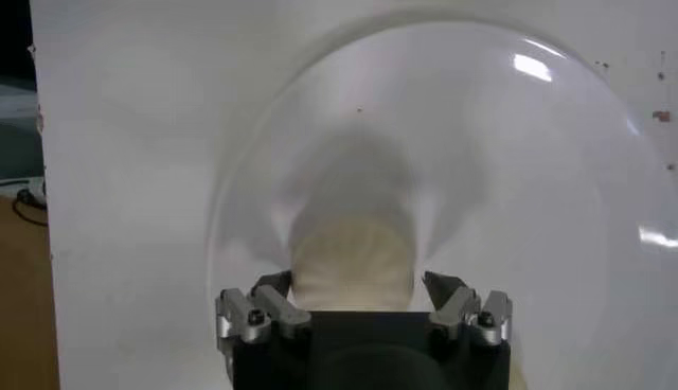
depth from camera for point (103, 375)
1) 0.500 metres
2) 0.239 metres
2
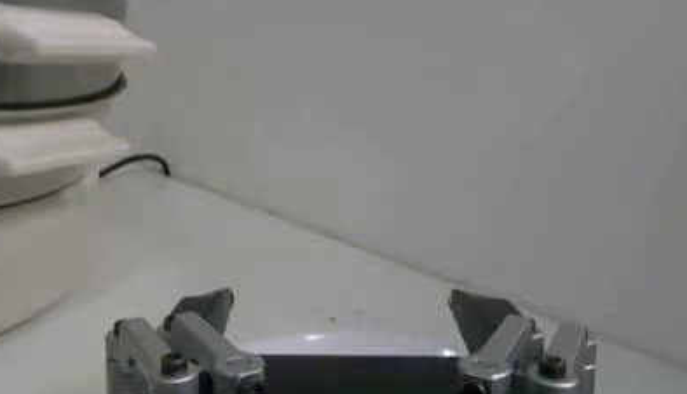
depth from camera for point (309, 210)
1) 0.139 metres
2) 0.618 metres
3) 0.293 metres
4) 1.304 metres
2
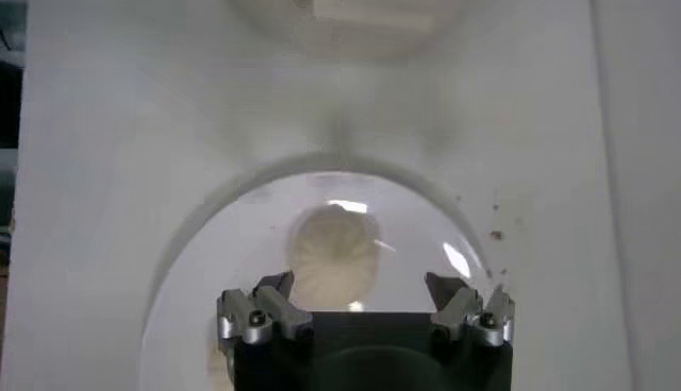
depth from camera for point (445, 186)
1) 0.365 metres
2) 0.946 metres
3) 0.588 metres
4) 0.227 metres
1
